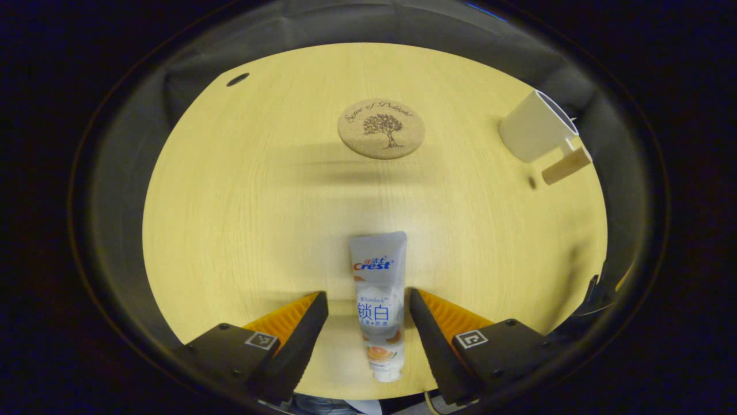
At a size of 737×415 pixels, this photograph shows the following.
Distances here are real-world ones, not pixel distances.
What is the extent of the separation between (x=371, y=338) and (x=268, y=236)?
13.7 centimetres

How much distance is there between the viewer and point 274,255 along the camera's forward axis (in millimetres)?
149

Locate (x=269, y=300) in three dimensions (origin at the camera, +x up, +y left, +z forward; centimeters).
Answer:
(-9.6, 9.5, 14.0)

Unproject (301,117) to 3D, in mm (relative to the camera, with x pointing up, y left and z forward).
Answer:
(126, 80, 181)

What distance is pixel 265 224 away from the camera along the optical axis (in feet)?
0.507

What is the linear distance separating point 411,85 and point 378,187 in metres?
0.190

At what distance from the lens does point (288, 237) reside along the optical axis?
0.502 ft

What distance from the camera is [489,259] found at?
154mm

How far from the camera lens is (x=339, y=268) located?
14.9 cm

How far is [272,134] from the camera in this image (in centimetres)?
17.6

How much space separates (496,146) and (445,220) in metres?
0.142

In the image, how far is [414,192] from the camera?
0.165 m

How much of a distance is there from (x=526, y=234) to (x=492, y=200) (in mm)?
72

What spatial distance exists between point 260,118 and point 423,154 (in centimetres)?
21.0

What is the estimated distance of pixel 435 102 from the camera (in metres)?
0.194

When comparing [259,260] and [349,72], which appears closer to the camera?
[259,260]

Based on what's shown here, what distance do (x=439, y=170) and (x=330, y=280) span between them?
0.156 meters

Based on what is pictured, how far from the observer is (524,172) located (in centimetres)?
17.8

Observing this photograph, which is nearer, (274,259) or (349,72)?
(274,259)

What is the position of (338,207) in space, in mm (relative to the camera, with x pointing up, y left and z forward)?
(4, 27, 160)
